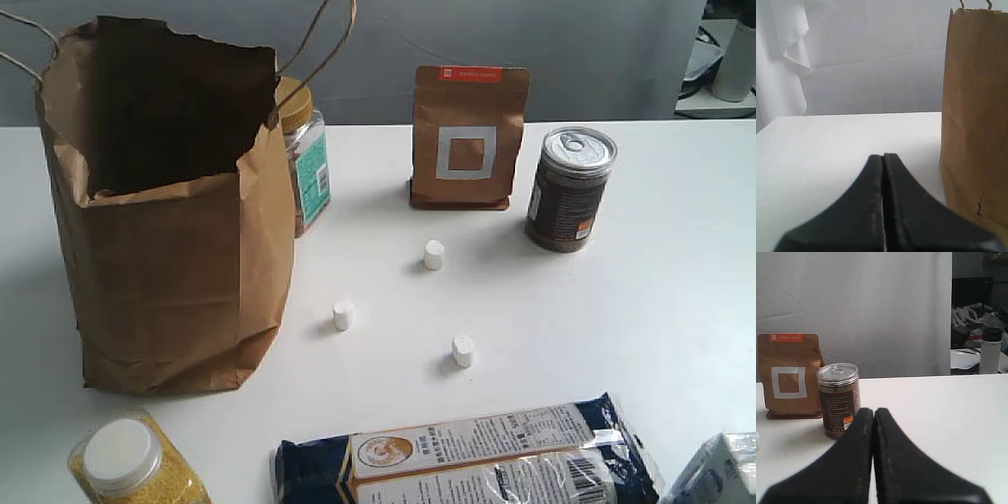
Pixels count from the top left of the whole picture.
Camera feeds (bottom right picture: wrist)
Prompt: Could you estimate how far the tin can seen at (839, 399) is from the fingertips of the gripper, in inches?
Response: 13.2 inches

